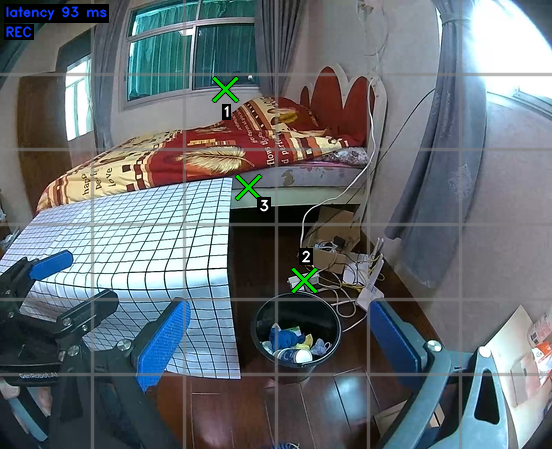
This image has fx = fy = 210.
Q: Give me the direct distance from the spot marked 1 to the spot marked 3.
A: 65.6 inches.
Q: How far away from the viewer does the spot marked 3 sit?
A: 35.9 inches.
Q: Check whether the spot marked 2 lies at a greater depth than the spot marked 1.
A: No.
